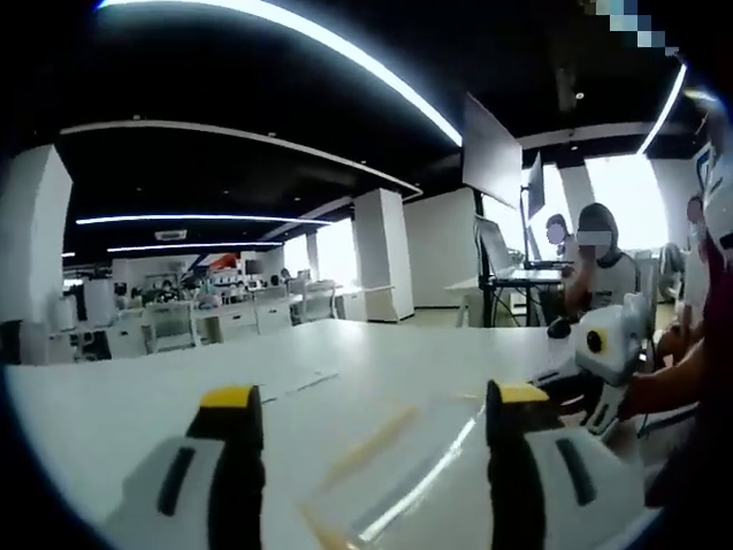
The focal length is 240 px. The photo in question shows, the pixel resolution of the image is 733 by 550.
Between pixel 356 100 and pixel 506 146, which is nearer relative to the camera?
pixel 506 146

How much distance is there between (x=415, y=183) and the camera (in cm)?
480.3

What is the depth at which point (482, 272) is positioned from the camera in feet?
2.91

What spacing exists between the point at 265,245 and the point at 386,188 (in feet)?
12.29

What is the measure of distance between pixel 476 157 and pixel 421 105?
72.82 inches

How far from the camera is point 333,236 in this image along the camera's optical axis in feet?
20.14

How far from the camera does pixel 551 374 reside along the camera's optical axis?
7.78 inches

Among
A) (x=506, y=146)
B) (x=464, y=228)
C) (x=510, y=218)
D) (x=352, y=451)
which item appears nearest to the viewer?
(x=352, y=451)

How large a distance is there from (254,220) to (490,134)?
5826 mm

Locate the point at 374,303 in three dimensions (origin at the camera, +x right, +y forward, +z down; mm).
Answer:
(145, 4383, 510)

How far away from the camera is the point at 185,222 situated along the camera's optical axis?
14.817 ft

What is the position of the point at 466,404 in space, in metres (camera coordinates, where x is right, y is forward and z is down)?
(0.156, 0.318, 0.204)

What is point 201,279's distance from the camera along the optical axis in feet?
15.87

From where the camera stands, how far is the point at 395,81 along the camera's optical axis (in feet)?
5.29

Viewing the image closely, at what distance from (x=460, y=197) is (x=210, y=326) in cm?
494.3

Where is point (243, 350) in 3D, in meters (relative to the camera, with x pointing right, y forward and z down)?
(-0.430, 0.739, 0.262)

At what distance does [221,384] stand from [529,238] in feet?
5.81

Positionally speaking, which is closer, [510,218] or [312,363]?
[312,363]

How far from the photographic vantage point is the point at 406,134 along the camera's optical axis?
308.2cm

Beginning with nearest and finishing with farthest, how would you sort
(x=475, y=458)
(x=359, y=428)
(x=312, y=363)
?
(x=475, y=458), (x=359, y=428), (x=312, y=363)

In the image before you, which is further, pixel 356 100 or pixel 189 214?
pixel 189 214

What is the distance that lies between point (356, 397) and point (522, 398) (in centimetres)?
38.0

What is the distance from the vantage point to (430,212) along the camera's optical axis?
5.09 m
